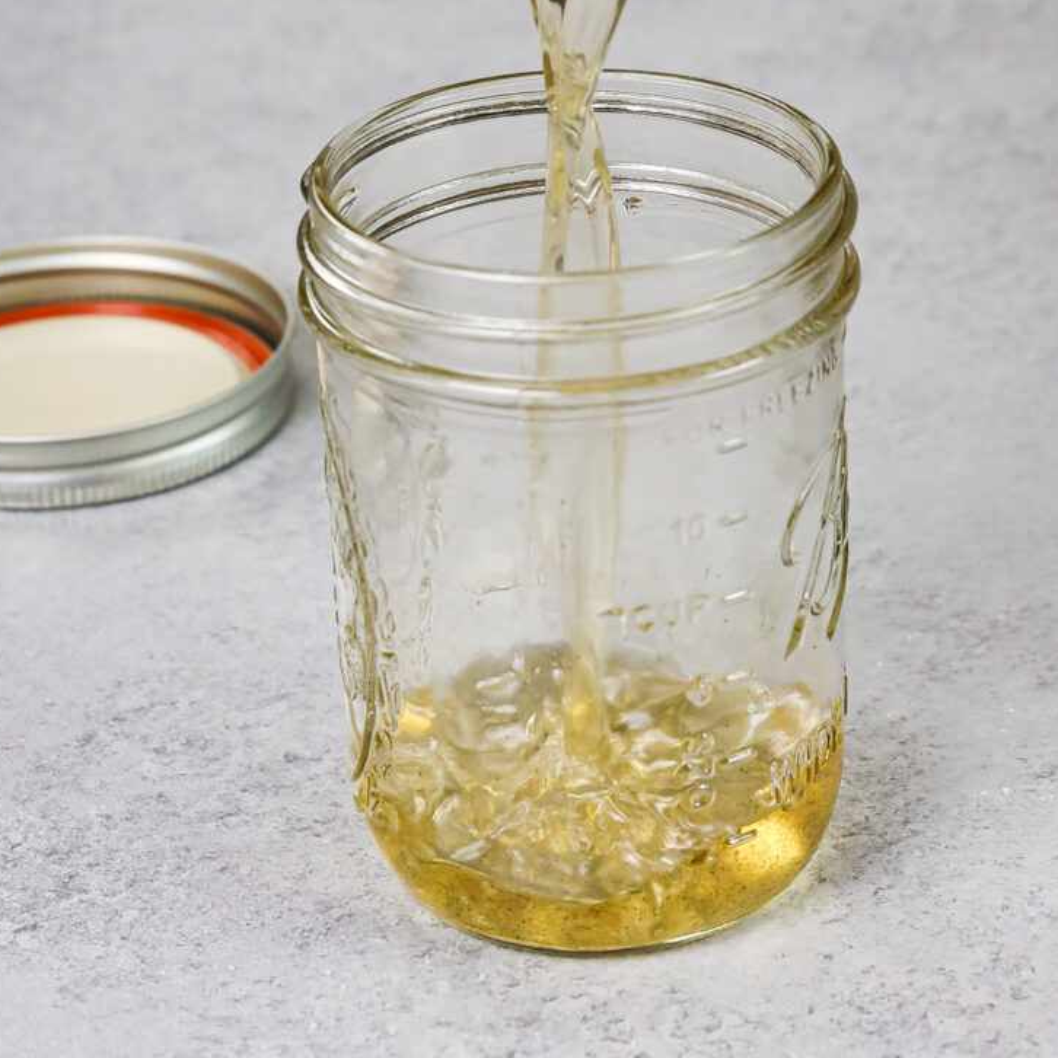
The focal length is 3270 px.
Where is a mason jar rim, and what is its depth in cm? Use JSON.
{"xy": [606, 101], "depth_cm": 54.1}
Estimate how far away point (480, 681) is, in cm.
52.4
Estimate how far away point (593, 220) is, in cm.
51.4
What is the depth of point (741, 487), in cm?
50.3
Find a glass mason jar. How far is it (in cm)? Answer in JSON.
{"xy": [588, 503], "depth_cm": 49.9}
